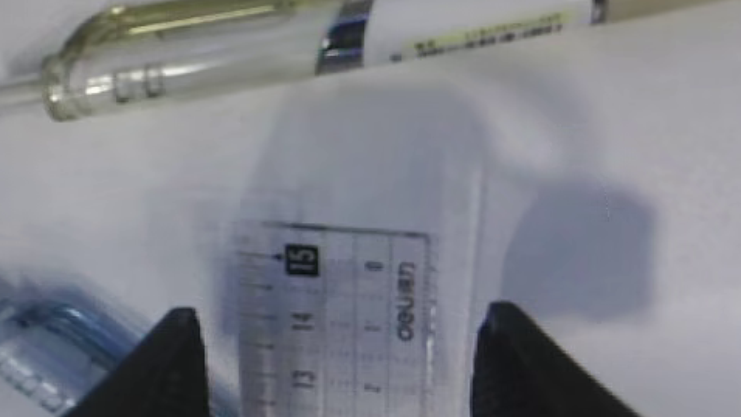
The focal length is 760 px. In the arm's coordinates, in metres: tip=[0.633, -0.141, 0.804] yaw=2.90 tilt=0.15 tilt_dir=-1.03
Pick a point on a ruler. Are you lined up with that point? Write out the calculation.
Ruler: pixel (348, 399)
Spot straight below the gripper: (333, 326)
Gap right in the image ≈ 0.003 m
Gap up in the image ≈ -0.009 m
Image right, in the arm's axes = (cos(yaw), sin(yaw)) = (cos(2.90), sin(2.90)) = (-0.971, 0.239)
Image up, in the arm's axes = (-sin(yaw), cos(yaw)) = (-0.239, -0.971)
Move = gap right · image right + gap up · image up = 0.003 · (-0.971, 0.239) + (-0.009) · (-0.239, -0.971) = (-0.001, 0.009) m
Target = tip + move = (0.633, -0.141) + (-0.001, 0.009) = (0.632, -0.132) m
Distance to move = √((-0.001)² + 0.009²) = 0.009 m
Lined up (within 0.02 m)? 0.009 < 0.02, so yes
